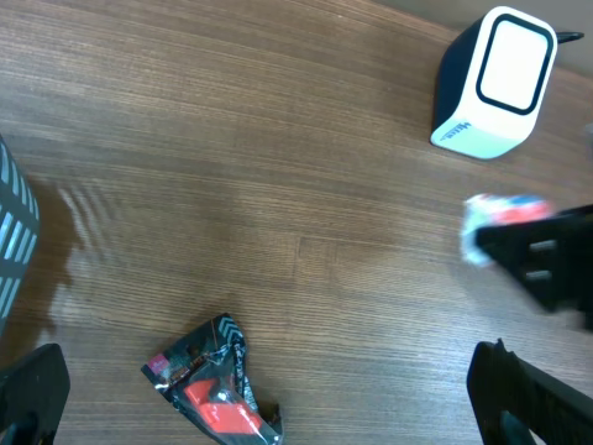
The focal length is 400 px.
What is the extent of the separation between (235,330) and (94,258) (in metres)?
0.13

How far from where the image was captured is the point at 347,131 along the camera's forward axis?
414 mm

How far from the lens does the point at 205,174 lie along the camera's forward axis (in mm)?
357

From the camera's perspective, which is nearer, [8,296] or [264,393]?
[8,296]

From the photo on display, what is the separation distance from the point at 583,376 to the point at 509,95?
0.31 m

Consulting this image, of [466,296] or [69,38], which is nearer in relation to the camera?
[69,38]

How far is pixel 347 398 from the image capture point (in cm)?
36.1

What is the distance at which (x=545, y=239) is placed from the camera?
0.866 feet

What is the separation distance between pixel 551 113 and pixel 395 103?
0.723ft

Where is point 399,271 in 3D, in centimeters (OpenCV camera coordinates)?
(10.1, 4.8, 40.2)

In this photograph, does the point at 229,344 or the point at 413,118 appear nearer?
the point at 229,344

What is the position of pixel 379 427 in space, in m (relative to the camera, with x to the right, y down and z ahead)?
(0.075, 0.185, 0.366)

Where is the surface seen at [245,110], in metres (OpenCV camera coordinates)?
(-0.049, -0.107, 0.381)

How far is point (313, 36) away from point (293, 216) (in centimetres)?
19.7

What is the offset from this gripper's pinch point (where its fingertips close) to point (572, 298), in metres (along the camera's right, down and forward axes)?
(0.176, 0.013, 0.160)

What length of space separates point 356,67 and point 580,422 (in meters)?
0.42

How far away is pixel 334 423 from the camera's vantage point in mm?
353

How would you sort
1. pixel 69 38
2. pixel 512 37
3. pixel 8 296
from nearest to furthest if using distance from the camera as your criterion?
pixel 8 296, pixel 69 38, pixel 512 37

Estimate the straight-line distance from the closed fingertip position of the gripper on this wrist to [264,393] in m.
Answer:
0.27

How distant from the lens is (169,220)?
33.9 cm

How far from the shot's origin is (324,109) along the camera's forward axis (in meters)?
0.41

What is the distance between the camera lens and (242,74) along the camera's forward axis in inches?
15.26

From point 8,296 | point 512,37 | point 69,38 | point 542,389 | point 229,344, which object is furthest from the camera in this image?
point 512,37

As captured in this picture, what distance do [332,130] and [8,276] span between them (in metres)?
0.30

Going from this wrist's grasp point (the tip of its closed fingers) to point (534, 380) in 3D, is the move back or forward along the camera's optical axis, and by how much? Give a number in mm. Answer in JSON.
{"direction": "back", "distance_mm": 19}

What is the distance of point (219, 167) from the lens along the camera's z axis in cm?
36.3

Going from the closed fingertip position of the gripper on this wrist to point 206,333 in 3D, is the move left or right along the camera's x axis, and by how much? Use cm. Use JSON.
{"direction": "left", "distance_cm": 6.5}
